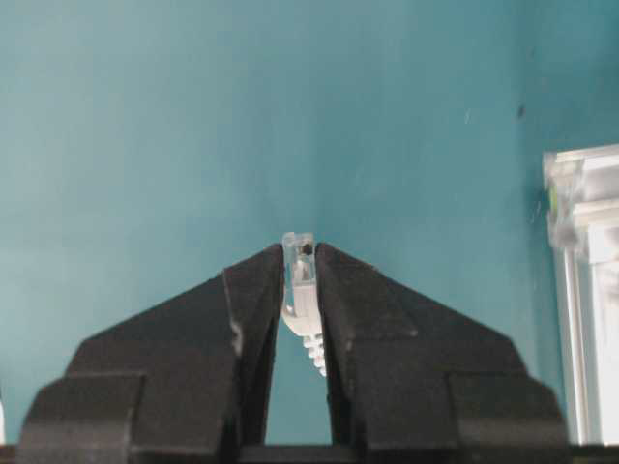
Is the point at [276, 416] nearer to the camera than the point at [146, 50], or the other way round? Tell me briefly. The point at [146, 50], I think.
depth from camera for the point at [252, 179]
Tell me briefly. 20.5 cm or so.
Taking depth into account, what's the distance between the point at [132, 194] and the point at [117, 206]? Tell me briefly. approx 0.6 cm
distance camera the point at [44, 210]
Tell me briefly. That's 20.6 cm.
